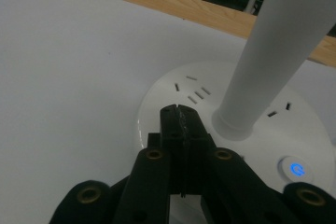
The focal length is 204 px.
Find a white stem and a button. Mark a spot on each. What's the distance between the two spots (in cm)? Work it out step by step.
White stem: pixel (267, 65), depth ~ 7.7 cm
Button: pixel (296, 169), depth ~ 10.6 cm
Offset across the image ~ 5.8 cm
Depth offset = 10.6 - 7.7 = 2.9 cm
Distance = sqrt(offset across the image**2 + depth offset**2) = sqrt(5.8**2 + 2.9**2) = 6.5 cm
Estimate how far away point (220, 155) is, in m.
0.07
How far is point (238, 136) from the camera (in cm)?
11.6
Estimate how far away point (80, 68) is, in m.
0.19
